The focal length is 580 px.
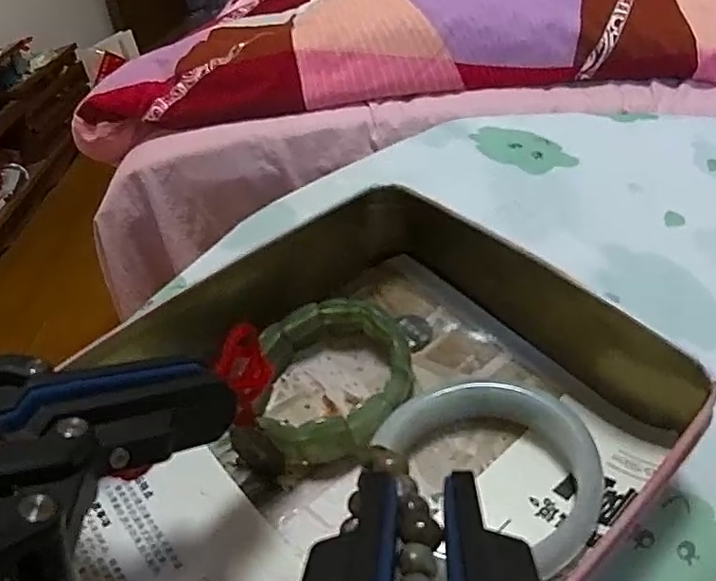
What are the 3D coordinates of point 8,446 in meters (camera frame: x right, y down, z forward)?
(-0.069, 0.028, 0.095)

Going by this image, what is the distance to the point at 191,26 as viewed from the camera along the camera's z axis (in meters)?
3.426

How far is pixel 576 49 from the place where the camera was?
2.273 feet

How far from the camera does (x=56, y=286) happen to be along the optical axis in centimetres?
142.6

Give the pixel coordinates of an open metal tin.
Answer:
(524, 305)

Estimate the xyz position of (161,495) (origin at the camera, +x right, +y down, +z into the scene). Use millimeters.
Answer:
(-68, 68, 181)

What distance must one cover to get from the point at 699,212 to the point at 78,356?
28.1cm

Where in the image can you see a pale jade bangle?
(496, 407)

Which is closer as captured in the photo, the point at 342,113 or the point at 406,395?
the point at 406,395

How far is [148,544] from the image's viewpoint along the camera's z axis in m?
0.168

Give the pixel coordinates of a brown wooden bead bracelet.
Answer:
(415, 559)

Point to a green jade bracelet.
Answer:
(335, 361)

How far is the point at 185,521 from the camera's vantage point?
17.3 centimetres

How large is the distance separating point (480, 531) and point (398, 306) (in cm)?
14.4

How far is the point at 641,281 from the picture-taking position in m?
0.229

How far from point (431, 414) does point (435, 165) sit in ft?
0.541

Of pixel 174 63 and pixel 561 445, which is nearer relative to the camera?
pixel 561 445

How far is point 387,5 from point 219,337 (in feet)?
2.218

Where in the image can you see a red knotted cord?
(241,361)

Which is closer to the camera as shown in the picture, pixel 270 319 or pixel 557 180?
pixel 270 319

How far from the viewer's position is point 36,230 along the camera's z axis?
1.686 m

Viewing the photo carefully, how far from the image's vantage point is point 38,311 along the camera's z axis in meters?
1.364
